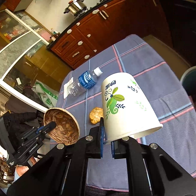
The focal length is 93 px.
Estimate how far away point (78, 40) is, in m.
1.02
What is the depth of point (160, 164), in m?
0.05
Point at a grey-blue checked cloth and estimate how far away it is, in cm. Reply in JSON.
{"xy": [160, 84], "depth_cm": 21.8}
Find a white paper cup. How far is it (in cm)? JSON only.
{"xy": [126, 108], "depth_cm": 10.1}
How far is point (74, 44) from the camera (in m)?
1.05
